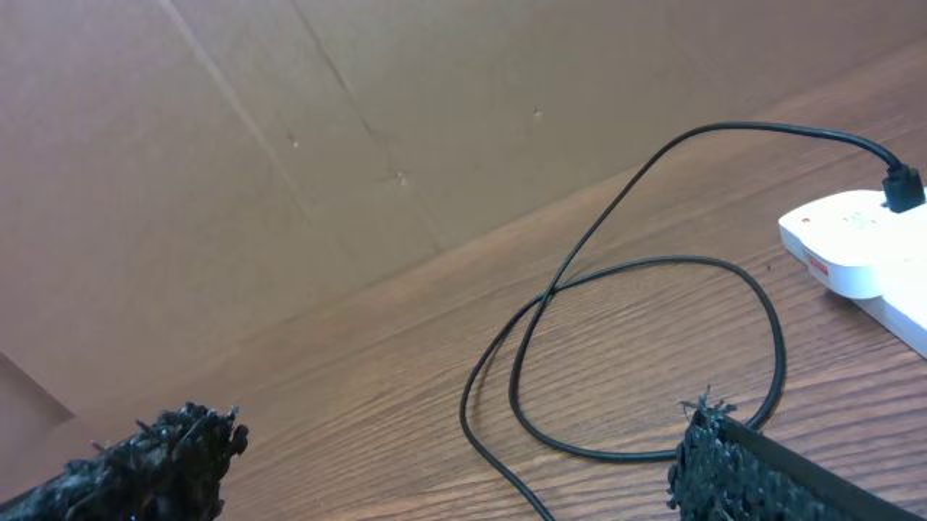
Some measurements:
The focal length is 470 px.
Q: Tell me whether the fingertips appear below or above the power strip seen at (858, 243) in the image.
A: Below
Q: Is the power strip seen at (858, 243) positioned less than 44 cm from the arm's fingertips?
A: Yes
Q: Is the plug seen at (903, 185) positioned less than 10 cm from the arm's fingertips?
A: No
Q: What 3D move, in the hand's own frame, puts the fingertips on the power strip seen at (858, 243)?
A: Right 21.4 cm / down 2.6 cm / forward 16.1 cm
